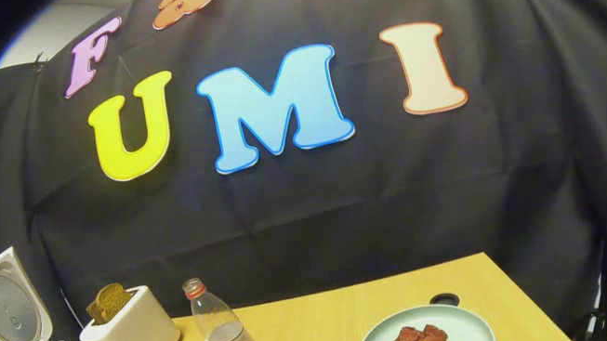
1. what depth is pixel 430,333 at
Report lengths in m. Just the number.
0.329
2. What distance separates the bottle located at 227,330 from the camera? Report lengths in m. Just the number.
0.340
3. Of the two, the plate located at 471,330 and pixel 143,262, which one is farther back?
pixel 143,262
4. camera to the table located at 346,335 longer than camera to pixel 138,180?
nope
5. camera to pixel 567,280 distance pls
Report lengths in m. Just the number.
0.492
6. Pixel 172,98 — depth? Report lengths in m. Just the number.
0.734
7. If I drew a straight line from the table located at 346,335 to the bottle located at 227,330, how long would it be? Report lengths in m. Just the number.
0.207
